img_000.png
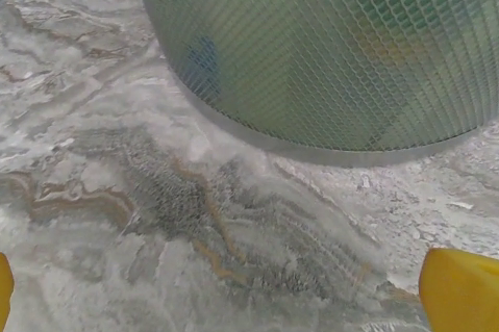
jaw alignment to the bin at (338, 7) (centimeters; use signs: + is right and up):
(3.6, 5.1)
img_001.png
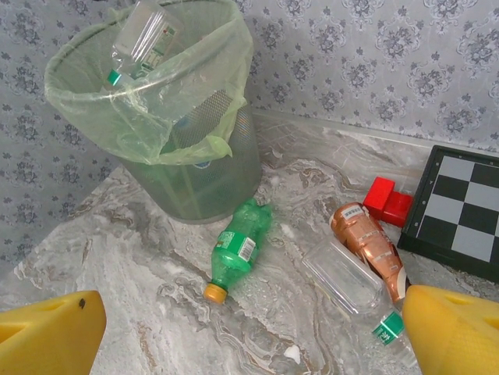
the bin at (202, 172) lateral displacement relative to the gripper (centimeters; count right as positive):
-6.7
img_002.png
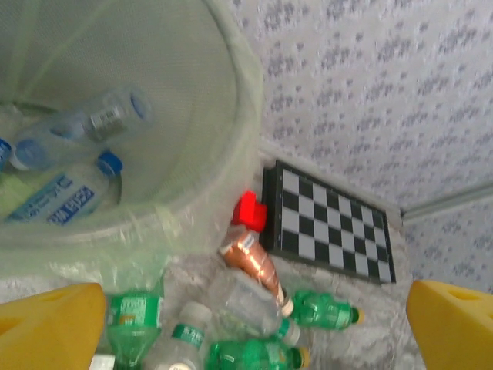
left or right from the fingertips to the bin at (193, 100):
left
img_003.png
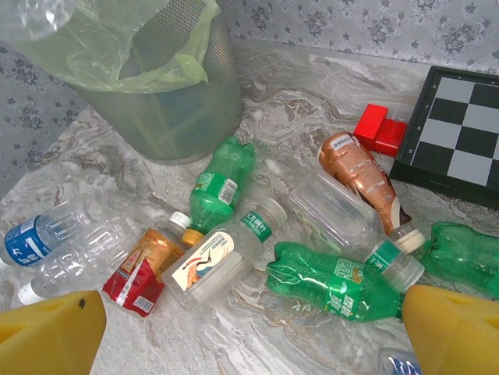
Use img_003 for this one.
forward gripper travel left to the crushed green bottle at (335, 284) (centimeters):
16.2
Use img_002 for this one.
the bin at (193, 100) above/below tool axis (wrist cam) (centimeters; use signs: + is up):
2.2
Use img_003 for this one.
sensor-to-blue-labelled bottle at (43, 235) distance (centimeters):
41.2
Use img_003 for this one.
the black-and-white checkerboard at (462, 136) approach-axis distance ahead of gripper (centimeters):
29.5
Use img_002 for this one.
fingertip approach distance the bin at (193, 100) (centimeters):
21.4
